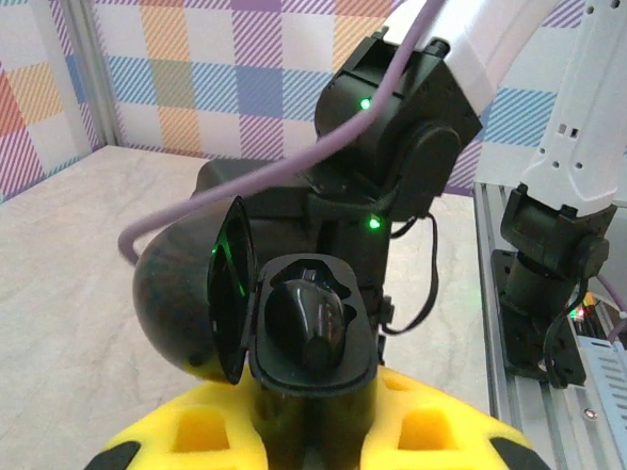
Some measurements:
Is the surface at (402, 260) further back in the scene than the surface at (607, 381)? True or false? True
which of the surface at (584, 345) and the surface at (444, 82) does the camera see from farther away The surface at (584, 345)
What distance is the surface at (54, 133) from the camera at? Roughly is fine. About 76 cm
For this image, is the camera closer to the surface at (76, 385) or not, when compared with the surface at (374, 136)? True or false? False
